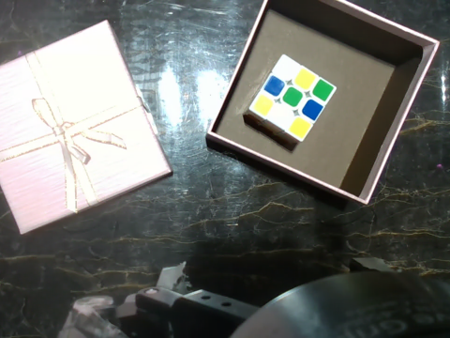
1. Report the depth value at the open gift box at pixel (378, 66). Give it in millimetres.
419 millimeters.
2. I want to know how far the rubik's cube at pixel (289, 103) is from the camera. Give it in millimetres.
364 millimeters.
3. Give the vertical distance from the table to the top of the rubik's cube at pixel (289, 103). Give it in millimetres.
58 millimeters.
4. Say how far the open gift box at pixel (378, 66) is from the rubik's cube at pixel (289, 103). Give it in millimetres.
123 millimeters.
